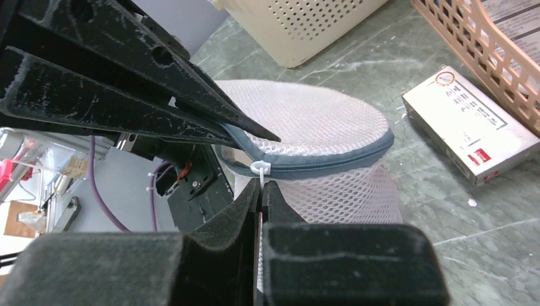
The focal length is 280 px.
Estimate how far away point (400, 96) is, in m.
0.34
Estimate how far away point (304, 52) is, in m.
0.43
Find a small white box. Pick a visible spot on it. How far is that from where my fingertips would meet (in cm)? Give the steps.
Where the fingertips would meet: at (264, 186), depth ≈ 14.9 cm
Small white box: at (486, 141), depth ≈ 24.3 cm
Ahead = object depth - fingertip depth = 24.3 - 14.9 = 9.4 cm
Right of the fingertips ≈ 19.4 cm
Down from the fingertips ≈ -2.7 cm
Distance = sqrt(ahead^2 + right^2 + down^2) = sqrt(9.4^2 + 19.4^2 + (-2.7)^2) = 21.7 cm
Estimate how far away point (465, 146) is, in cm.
25.1
